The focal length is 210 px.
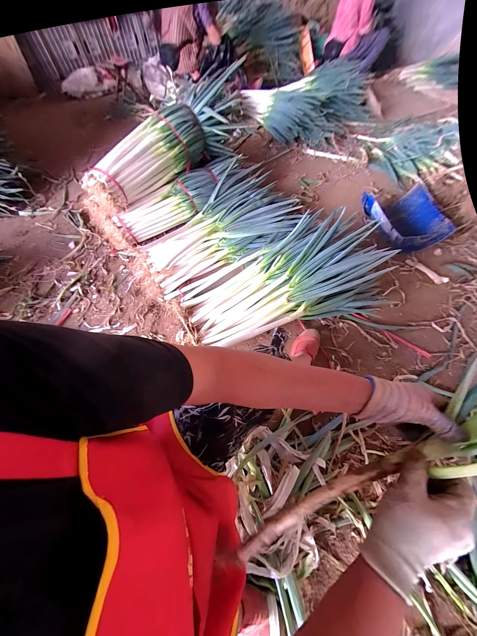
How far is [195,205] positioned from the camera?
1204 millimetres

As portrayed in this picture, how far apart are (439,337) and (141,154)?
1606 mm

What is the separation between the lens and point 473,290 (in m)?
1.005

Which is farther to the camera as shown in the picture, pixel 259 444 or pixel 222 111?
pixel 222 111

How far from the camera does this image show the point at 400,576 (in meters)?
0.216

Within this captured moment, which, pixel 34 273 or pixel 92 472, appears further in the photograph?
pixel 34 273

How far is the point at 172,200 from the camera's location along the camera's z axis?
3.795ft

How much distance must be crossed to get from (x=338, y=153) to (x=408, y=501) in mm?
2308

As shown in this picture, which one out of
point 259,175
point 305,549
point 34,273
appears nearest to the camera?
point 305,549

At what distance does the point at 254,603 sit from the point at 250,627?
0.120 feet

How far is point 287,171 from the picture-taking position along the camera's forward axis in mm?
1614

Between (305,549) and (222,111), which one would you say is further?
(222,111)

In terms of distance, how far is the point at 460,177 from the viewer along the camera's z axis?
1.313 meters

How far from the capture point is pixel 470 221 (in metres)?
1.215

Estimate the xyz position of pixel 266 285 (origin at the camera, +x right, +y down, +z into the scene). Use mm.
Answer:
(115, -133, 838)

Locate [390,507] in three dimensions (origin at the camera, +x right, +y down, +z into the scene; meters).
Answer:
(0.177, 0.221, 0.241)

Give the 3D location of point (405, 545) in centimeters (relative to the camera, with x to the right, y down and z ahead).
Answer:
(18.0, 24.4, 22.2)

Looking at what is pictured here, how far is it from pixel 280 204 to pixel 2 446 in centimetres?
130.4

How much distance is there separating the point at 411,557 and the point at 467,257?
151.1 centimetres

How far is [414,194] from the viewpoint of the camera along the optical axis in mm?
1251

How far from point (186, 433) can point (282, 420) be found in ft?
1.535

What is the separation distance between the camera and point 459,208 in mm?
1241

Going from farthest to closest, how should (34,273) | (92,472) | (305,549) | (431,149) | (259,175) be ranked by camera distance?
1. (431,149)
2. (259,175)
3. (34,273)
4. (305,549)
5. (92,472)
